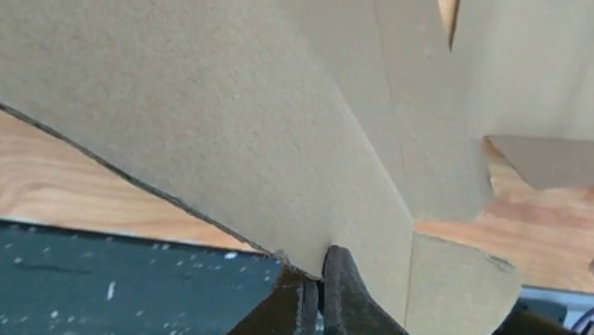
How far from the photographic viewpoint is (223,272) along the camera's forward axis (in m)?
0.357

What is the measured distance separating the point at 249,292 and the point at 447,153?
0.577 feet

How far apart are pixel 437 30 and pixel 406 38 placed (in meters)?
0.034

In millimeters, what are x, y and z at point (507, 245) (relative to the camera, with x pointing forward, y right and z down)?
(526, 186, 70)

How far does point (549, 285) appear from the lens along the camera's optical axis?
1.915 ft

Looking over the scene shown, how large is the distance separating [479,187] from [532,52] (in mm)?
118

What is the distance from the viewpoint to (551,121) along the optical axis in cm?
52.1

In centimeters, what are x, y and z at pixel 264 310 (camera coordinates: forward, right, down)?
(10.1, -0.5, 2.4)

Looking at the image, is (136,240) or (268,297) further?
(136,240)

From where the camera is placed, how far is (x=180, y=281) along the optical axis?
1.117ft

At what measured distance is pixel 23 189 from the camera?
0.934ft

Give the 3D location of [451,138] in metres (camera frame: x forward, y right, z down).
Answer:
(0.439, 0.113, -0.021)

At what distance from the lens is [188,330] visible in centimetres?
34.9

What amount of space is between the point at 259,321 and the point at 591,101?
54.4 centimetres

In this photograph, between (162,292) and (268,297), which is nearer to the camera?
(268,297)

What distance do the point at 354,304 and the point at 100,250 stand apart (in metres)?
0.236

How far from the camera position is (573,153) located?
539mm

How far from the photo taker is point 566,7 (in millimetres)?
496

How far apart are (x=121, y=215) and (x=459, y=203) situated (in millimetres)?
258

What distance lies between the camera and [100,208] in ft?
1.010
